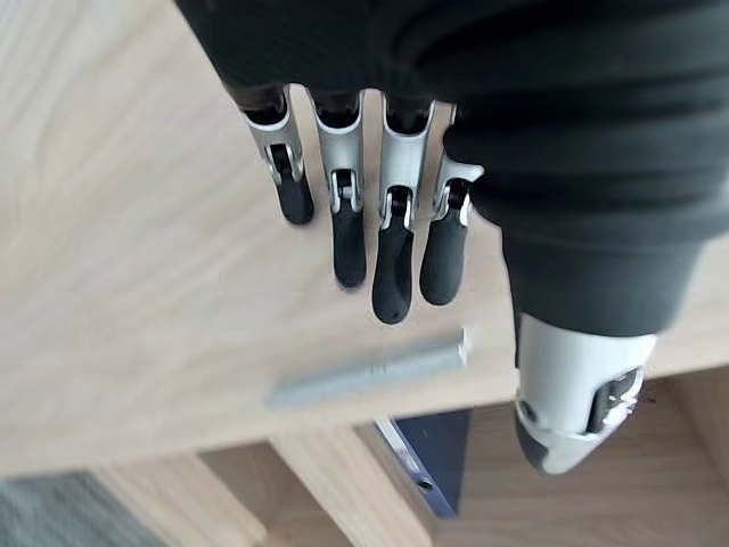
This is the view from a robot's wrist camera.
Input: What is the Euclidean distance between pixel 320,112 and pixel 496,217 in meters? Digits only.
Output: 0.075
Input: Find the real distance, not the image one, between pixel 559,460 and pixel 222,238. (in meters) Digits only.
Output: 0.211
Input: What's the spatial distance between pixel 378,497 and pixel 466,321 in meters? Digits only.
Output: 0.353
